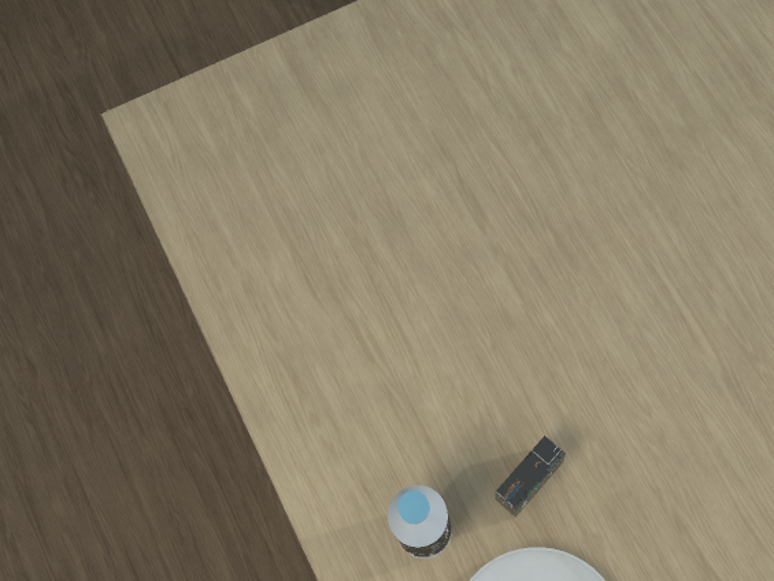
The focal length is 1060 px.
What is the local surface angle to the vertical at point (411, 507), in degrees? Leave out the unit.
90
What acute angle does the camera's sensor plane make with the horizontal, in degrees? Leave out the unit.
21
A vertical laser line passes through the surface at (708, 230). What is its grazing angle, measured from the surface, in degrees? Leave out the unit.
90
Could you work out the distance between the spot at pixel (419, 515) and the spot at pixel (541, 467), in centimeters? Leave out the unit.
18.7
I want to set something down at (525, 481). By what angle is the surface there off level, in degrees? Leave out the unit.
0
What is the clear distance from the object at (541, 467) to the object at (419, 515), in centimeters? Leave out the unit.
5.5
